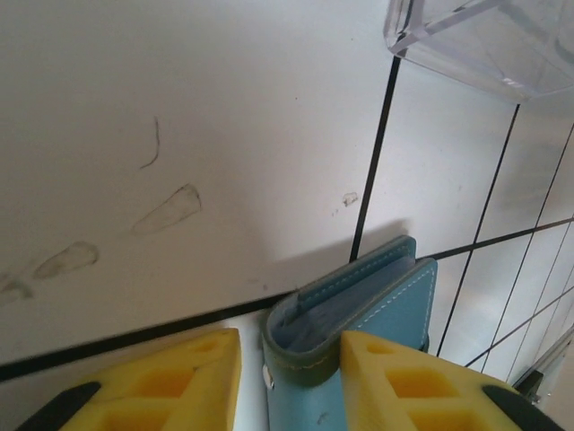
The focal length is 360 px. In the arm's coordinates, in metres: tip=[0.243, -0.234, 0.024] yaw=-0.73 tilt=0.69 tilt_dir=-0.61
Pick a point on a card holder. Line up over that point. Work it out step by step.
Card holder: at (379, 295)
Going straight down, the gripper lands at: (290, 346)
Error right in the picture ~ 0.033 m
Error up in the picture ~ 0.004 m
Picture right, in the arm's axes = (cos(yaw), sin(yaw)) = (cos(-0.73), sin(-0.73)) = (0.745, -0.667)
Picture up, in the arm's axes = (-sin(yaw), cos(yaw)) = (0.667, 0.745)
Move = error right * picture right + error up * picture up = 0.033 * (0.745, -0.667) + 0.004 * (0.667, 0.745) = (0.027, -0.019) m
Target = tip + move = (0.243, -0.234) + (0.027, -0.019) = (0.270, -0.253) m
Distance to move = sqrt(0.027**2 + (-0.019)**2) = 0.033 m
Lined up already (within 0.02 m)? 0.033 >= 0.02, so no
